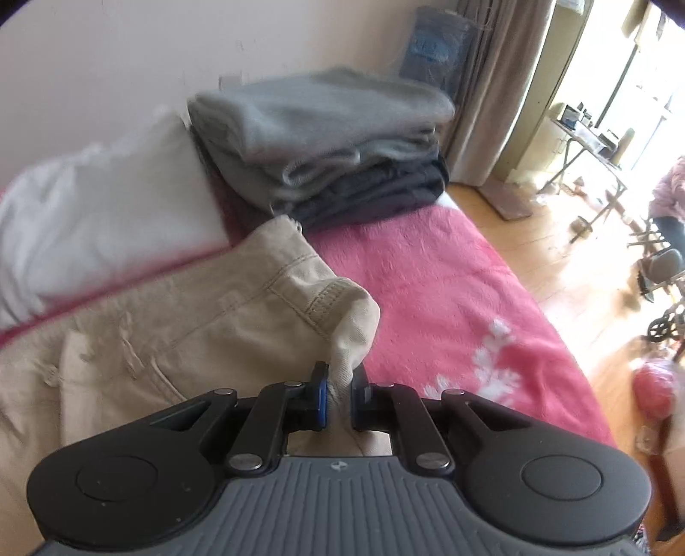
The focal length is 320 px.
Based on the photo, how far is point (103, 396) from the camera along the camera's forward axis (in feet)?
0.465

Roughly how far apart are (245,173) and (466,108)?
1.184 metres

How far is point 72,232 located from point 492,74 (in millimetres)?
1332

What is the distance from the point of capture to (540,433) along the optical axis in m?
0.062

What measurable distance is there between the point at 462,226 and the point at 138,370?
0.322 meters

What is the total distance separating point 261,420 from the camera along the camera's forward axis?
0.238ft

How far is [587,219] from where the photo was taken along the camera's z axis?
151.0cm

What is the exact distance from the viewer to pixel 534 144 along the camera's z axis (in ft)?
4.068

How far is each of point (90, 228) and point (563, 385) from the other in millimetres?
435

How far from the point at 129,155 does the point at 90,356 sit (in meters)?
0.212

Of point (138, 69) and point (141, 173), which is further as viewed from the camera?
point (138, 69)

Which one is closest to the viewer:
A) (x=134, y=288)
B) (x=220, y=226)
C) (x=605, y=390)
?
(x=134, y=288)

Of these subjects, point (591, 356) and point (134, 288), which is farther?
point (591, 356)

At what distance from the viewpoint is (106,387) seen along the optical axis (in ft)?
0.476

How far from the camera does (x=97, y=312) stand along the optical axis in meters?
0.180

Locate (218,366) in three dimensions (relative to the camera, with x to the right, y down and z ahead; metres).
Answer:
(-0.069, 0.039, 0.163)

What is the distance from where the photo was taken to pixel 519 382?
22.7 cm

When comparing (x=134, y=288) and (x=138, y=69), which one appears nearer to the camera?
(x=134, y=288)

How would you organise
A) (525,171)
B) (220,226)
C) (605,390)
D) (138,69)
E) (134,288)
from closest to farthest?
(134,288) < (220,226) < (138,69) < (605,390) < (525,171)

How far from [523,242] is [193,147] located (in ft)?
4.451

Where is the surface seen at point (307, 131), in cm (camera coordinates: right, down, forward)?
(-2.5, -11.5, 20.2)

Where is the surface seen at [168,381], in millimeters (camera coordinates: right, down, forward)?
(-101, 50, 160)

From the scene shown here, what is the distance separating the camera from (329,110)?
21.0cm
